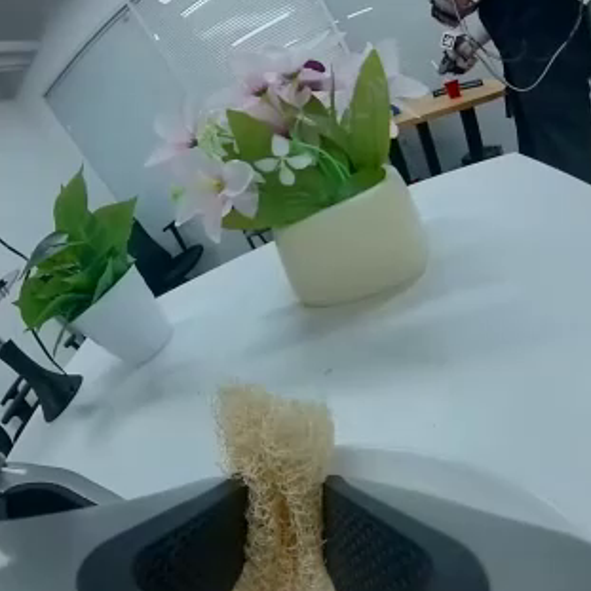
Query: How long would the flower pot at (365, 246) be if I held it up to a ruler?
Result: around 0.111 meters
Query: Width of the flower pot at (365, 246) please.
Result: My estimate is 0.069 meters.
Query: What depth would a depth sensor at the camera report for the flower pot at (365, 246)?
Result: About 0.196 meters from the camera.
